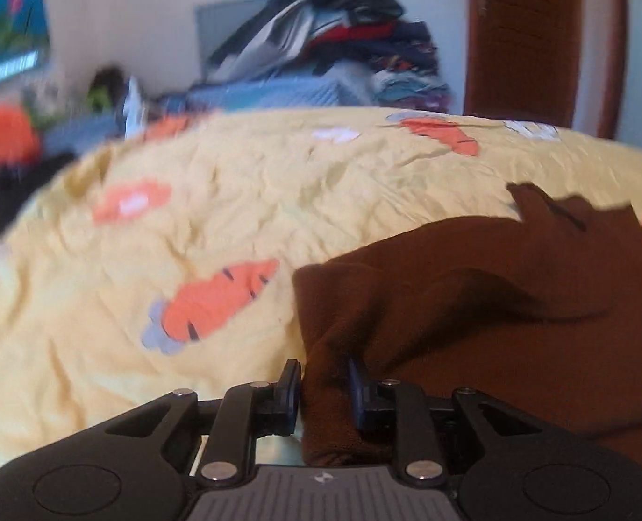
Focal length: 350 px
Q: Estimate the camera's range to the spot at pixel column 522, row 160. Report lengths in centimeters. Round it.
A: 36 centimeters
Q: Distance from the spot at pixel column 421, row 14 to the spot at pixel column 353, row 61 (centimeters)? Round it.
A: 72 centimeters
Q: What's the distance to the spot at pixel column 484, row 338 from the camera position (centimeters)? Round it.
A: 16 centimeters
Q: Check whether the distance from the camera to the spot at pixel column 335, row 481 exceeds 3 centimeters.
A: yes
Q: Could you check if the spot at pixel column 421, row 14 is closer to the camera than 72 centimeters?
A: no
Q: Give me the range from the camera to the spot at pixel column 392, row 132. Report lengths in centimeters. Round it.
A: 43 centimeters
